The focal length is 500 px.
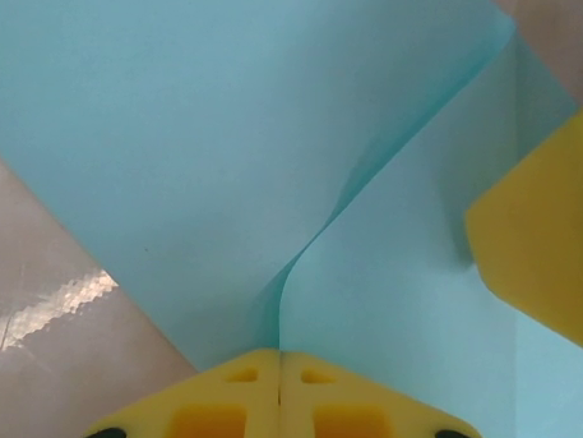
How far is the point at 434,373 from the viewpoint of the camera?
102 millimetres

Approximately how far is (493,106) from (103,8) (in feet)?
0.262

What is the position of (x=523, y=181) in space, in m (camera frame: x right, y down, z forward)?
(0.032, -0.005, 0.070)

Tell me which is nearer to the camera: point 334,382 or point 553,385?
point 334,382

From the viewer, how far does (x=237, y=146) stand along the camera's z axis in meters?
0.097

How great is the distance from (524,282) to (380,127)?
0.136 ft

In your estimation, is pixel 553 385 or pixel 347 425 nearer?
pixel 347 425

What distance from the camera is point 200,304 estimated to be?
0.316 feet

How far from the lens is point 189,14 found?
0.094m

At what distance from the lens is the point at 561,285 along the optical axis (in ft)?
0.216

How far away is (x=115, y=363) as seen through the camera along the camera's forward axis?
0.094 m

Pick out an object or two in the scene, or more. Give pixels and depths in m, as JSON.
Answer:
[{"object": "sheet", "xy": [170, 113], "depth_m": 0.094}]

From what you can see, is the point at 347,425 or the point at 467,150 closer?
the point at 347,425

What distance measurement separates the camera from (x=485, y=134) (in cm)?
10.4

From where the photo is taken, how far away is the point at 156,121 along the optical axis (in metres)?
0.094

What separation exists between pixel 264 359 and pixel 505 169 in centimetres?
6.3

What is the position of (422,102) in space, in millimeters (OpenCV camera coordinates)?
(27, -24, 103)
